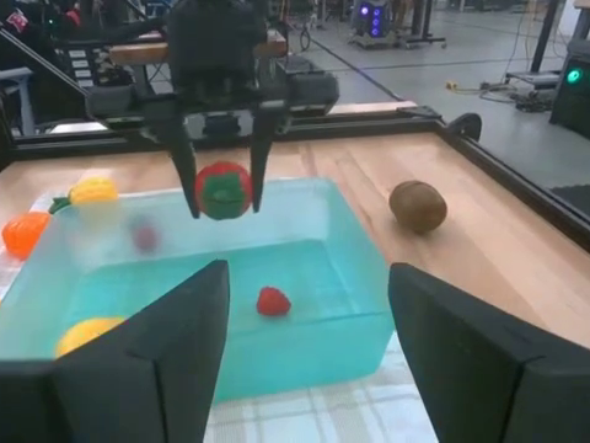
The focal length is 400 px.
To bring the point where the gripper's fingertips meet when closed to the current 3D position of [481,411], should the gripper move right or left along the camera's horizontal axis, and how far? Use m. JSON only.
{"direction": "right", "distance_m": 0.028}

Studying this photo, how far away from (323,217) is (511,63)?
199.22 inches

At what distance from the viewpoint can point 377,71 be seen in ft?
14.910

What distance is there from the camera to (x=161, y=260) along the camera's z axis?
1.290 ft

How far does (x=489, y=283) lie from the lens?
365 millimetres

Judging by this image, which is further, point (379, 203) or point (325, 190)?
point (379, 203)

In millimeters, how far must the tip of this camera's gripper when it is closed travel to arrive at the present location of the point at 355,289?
239

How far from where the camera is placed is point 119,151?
646 millimetres

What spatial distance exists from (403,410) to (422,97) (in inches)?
153.38

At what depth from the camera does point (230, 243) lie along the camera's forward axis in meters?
0.405

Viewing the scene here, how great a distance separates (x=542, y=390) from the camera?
5.8 centimetres

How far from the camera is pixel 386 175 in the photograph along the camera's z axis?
56.2 centimetres

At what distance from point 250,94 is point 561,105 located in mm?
3708

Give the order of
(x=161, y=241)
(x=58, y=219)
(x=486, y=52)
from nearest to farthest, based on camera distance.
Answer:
(x=58, y=219), (x=161, y=241), (x=486, y=52)

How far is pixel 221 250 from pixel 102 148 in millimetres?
370

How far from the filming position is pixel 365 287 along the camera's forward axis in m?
0.316

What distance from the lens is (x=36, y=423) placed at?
0.035 m

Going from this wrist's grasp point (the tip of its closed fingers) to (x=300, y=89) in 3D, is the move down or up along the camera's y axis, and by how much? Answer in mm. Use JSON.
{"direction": "up", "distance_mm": 116}

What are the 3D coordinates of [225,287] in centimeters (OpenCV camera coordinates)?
(-1.7, 1.6, 9.5)

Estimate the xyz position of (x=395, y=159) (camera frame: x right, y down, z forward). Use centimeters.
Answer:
(14.9, -9.3, 60.7)

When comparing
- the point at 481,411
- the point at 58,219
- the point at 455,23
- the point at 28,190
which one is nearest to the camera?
the point at 481,411

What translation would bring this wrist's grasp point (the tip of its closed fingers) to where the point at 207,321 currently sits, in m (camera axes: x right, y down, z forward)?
(-0.023, 0.002, -0.029)

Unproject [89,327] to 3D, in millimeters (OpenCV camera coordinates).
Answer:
(-138, 71, 259)

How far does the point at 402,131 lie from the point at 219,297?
66.5 centimetres

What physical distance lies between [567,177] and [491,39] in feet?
11.362

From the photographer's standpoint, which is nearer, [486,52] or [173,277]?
[173,277]

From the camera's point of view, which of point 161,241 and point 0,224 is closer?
point 161,241
